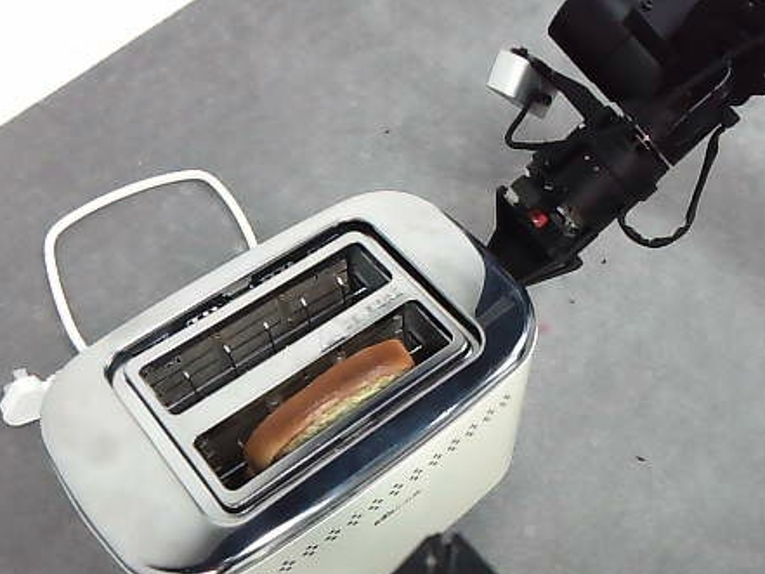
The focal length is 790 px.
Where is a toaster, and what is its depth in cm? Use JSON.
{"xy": [254, 552], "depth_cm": 35.7}
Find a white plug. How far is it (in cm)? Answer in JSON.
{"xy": [23, 396], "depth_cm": 57.5}
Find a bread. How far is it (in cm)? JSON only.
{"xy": [351, 382], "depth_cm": 39.8}
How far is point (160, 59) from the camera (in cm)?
78.7
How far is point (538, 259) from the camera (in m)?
0.52
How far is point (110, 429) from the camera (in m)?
0.38
